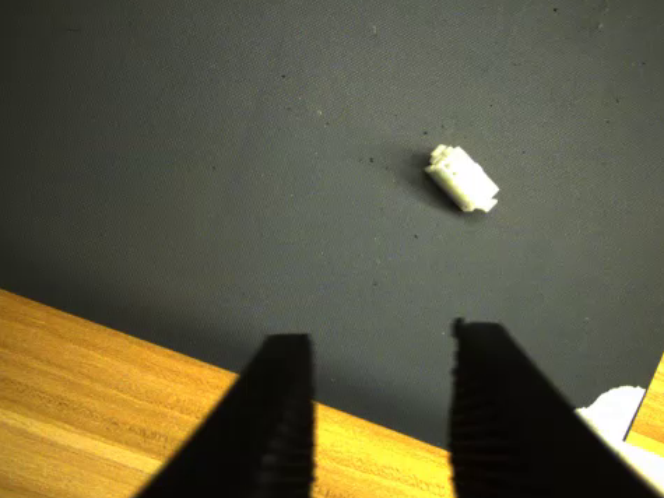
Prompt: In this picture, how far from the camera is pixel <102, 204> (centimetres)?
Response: ~26.8 cm

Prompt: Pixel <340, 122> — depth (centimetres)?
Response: ~27.1 cm

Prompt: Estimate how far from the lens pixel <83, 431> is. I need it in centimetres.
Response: ~27.5 cm

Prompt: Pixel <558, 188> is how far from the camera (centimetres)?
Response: ~27.8 cm

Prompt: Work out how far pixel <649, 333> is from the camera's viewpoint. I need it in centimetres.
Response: ~28.4 cm

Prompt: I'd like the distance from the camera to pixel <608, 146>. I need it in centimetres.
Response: ~27.9 cm

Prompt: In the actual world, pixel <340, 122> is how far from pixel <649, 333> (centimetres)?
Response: ~12.6 cm

